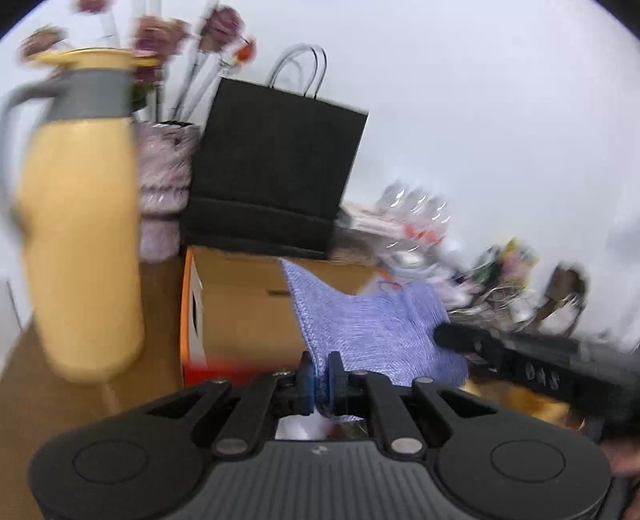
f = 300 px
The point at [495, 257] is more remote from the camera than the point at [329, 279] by 28.7 cm.
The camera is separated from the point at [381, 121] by 53.8 cm.
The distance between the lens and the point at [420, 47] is 45.7 cm.
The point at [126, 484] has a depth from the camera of 4.0 cm.
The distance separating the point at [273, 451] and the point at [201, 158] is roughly 45.1 cm.
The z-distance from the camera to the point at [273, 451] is 5.8 cm.
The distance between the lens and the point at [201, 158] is 40.1 cm.
